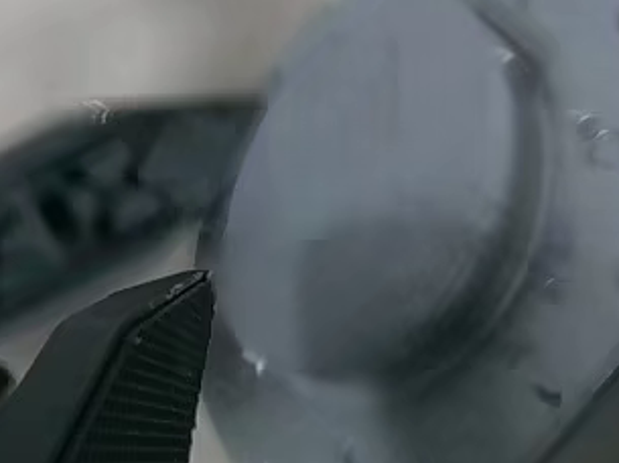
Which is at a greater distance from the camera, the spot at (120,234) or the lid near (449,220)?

The spot at (120,234).

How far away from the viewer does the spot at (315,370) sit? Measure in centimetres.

11.4 centimetres.

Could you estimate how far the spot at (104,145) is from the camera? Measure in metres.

0.142 metres.

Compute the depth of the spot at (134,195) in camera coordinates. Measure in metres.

0.144 metres.

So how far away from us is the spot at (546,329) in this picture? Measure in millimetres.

91 millimetres.

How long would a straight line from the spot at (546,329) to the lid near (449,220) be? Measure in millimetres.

19 millimetres.

